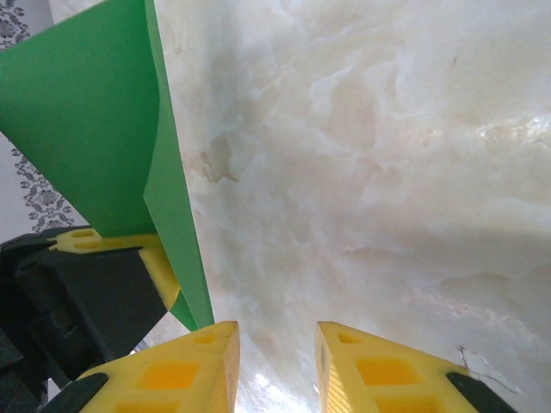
tool-frame planar end effector move to the green sheet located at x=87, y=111	8.0 cm to the left, 4.8 cm up
jaw tips to the green sheet forward along the gripper's axis	7.8 cm
